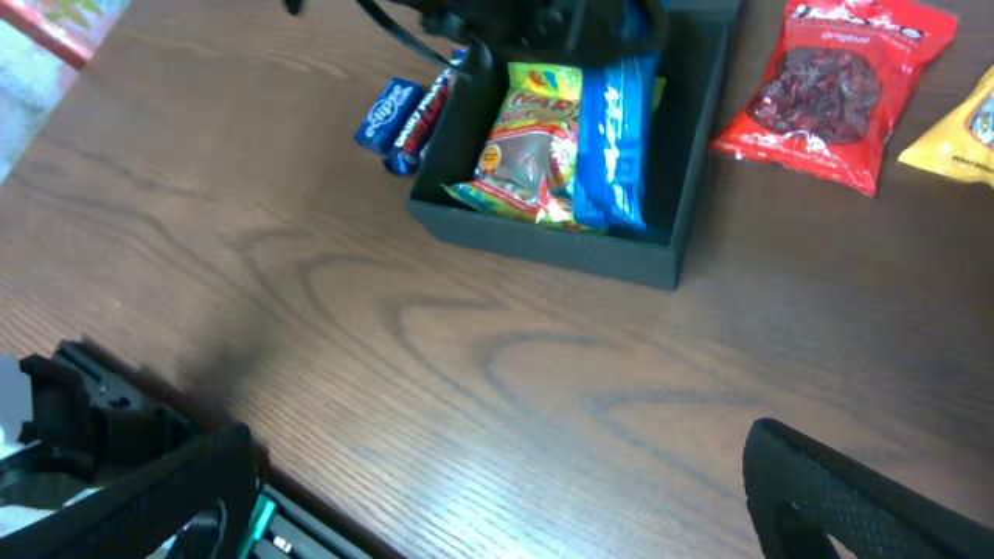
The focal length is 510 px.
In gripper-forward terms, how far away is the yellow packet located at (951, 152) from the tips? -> 26.3 centimetres.
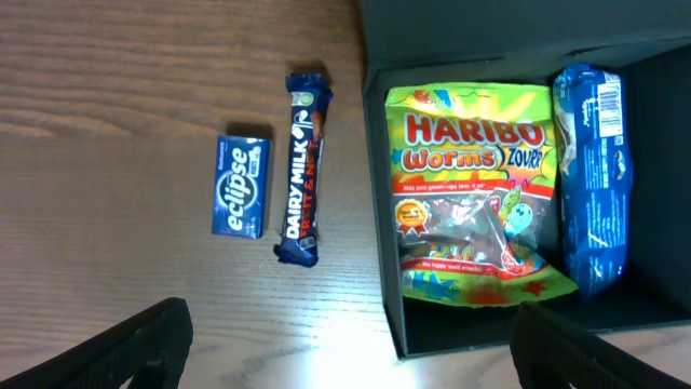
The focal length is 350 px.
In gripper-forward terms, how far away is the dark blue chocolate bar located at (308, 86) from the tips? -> 19.3 centimetres.
